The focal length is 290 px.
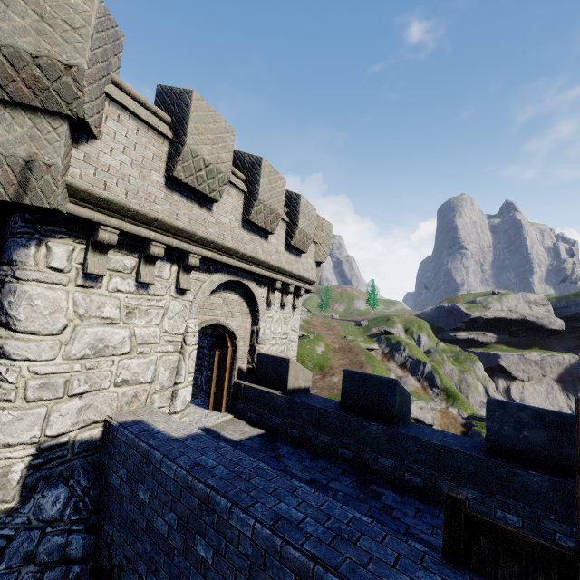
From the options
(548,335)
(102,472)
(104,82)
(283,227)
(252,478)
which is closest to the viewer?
(252,478)

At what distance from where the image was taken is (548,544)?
2.39m

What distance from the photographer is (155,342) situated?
6.38m

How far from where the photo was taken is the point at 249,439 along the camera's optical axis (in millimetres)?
7469

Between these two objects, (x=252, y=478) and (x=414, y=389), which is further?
(x=414, y=389)

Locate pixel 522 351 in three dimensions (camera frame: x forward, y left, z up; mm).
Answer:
(62500, -50098, -13184)

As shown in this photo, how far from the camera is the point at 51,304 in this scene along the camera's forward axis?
466cm

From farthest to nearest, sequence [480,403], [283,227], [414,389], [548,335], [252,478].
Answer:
[548,335]
[480,403]
[414,389]
[283,227]
[252,478]

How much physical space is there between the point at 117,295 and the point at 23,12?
419 cm

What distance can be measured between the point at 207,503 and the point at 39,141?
5.34 meters

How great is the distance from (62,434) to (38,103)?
5.10 meters

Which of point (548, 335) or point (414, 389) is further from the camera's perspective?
point (548, 335)

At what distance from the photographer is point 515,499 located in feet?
15.7

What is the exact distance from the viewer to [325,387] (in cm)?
3794

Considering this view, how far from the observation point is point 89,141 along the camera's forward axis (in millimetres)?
4621

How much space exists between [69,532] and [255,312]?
6.54 meters

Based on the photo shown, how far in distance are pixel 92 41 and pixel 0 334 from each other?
14.9 ft

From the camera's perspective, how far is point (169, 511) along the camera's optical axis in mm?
3934

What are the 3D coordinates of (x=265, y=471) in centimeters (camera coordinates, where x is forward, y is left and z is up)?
(404, 33, -253)

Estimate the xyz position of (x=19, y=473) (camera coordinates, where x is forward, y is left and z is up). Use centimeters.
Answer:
(439, 410, -278)

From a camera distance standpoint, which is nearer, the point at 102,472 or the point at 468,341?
the point at 102,472

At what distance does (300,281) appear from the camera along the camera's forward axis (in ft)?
38.7

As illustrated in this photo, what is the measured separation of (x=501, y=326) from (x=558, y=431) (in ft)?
246
